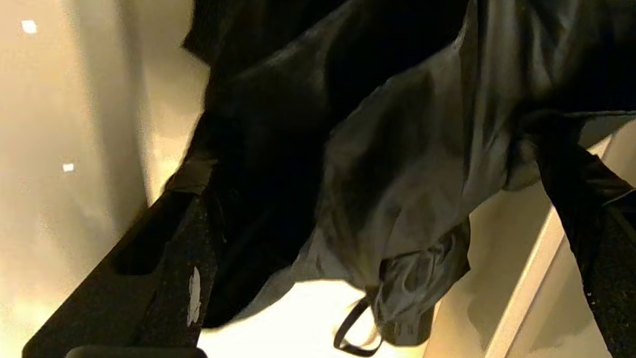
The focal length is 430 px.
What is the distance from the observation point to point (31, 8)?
149mm

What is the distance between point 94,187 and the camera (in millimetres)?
182

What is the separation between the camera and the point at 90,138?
173 mm

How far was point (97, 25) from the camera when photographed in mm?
156

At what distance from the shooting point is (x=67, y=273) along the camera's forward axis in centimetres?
20.2

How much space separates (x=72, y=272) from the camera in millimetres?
202
